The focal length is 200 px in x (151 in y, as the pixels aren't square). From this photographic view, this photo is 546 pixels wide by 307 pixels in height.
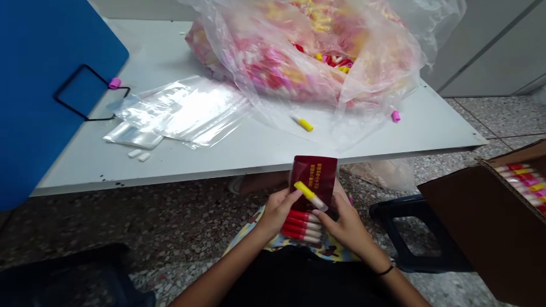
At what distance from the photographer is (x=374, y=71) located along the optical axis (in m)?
0.456

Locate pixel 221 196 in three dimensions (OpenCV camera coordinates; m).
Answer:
(-0.243, 0.278, 1.051)

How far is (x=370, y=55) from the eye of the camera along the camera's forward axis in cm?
47.6

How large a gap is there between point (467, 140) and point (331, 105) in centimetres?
38.7

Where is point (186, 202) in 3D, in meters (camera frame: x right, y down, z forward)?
(-0.400, 0.307, 1.040)

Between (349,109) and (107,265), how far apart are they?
3.672 feet

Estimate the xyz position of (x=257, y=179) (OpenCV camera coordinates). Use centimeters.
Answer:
(-5.0, 12.6, 76.6)

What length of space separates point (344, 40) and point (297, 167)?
0.504 meters

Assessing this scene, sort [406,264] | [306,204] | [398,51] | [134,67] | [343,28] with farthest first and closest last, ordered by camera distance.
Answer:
[406,264]
[134,67]
[343,28]
[398,51]
[306,204]

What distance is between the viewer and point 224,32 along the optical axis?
16.71 inches

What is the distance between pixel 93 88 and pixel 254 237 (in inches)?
22.59

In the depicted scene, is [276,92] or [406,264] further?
[406,264]

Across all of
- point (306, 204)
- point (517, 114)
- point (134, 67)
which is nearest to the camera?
point (306, 204)

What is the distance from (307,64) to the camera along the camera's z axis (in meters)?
0.443

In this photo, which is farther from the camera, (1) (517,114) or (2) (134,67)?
(1) (517,114)

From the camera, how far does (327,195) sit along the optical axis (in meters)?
0.352

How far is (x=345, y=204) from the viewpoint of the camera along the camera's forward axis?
0.330 m

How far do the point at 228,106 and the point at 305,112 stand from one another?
0.197 metres

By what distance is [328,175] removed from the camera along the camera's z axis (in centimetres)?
33.8

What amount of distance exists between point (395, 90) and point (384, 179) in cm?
77.0

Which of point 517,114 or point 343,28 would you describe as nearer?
point 343,28

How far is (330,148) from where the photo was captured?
1.452 feet

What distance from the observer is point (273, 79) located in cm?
48.2
